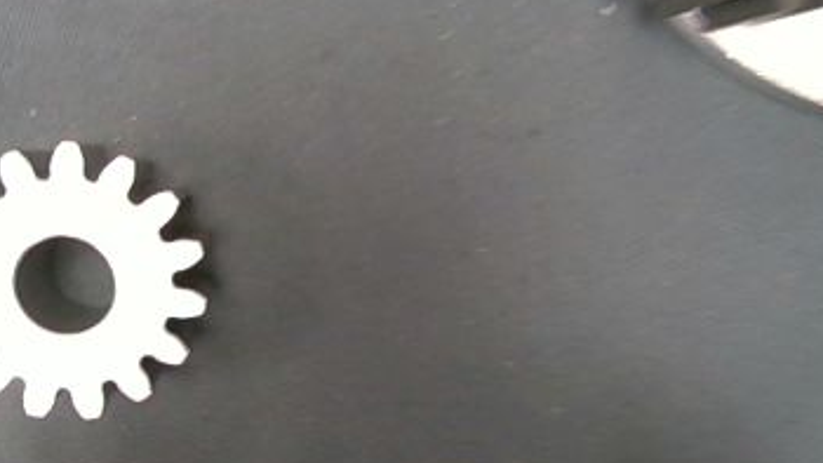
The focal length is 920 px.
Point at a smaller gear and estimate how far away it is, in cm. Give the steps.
Position in the image: (19, 320)
Opposite edges: (20, 380), (119, 158)
Size in pixels = √((119 - 20)² + (380 - 158)²) = 243 px
Physical size ≈ 3.8 cm
Depth = focal length · physical size / size in pixels = 920 · 3.8 / 243 = 14.4 cm
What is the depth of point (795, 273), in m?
0.181
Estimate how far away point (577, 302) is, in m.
0.178
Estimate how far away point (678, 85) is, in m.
0.172
